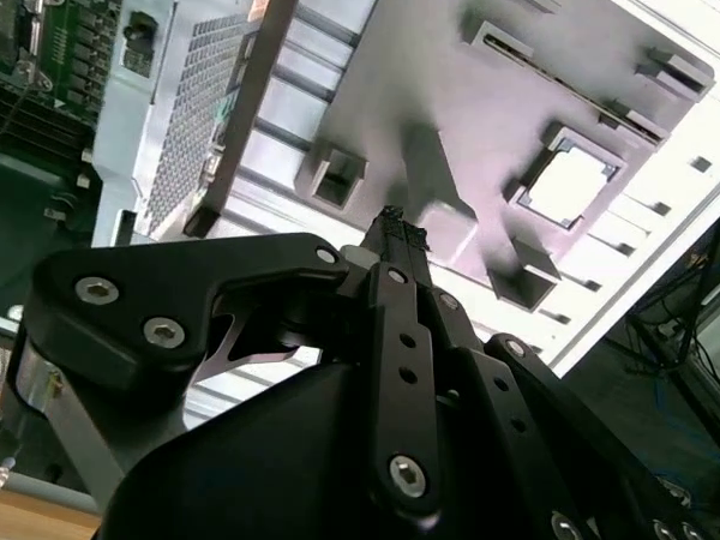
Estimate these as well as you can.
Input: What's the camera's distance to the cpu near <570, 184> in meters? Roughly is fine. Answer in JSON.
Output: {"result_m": 0.33}
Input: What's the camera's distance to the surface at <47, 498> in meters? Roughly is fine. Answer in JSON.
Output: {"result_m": 0.83}
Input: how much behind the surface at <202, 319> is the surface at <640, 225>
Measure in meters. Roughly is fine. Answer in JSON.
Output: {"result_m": 0.29}
